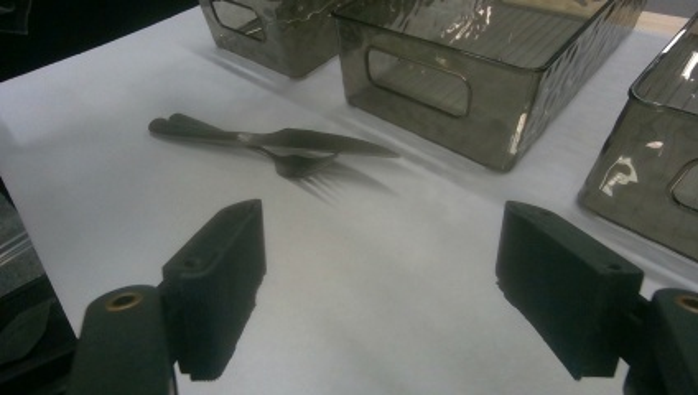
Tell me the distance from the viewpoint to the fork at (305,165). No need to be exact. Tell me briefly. About 264 mm.
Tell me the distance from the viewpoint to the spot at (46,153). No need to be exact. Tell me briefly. About 308 mm.
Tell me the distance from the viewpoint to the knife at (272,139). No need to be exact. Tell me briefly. About 278 mm.
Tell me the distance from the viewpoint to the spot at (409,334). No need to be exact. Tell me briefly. About 176 mm.
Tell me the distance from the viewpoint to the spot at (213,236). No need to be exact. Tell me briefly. About 77 mm.
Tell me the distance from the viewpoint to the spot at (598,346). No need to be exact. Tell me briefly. About 70 mm.
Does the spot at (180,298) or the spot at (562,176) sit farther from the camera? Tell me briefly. The spot at (562,176), by depth.
